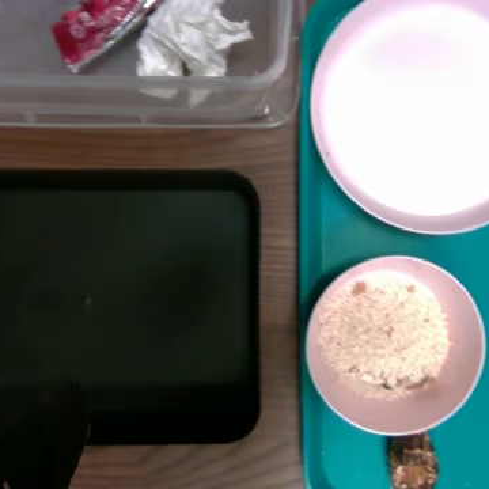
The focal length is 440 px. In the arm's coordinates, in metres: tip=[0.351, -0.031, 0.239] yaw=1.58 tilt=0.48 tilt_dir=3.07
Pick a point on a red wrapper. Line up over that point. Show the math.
Red wrapper: at (95, 25)
Going straight down, the gripper lands at: (284, 295)
Error right in the picture ≈ -0.131 m
Error up in the picture ≈ 0.186 m
Picture right, in the arm's axes = (cos(yaw), sin(yaw)) = (cos(1.58), sin(1.58)) = (-0.009, 1.000)
Picture up, in the arm's axes = (-sin(yaw), cos(yaw)) = (-1.000, -0.009)
Move = error right * picture right + error up * picture up = -0.131 * (-0.009, 1.000) + 0.186 * (-1.000, -0.009) = (-0.185, -0.133) m
New position = tip + move = (0.351, -0.031) + (-0.185, -0.133) = (0.166, -0.164) m
Length of the move = sqrt((-0.185)^2 + (-0.133)^2) = 0.228 m
Already lined up (within 0.02 m)? 0.228 >= 0.02, so no
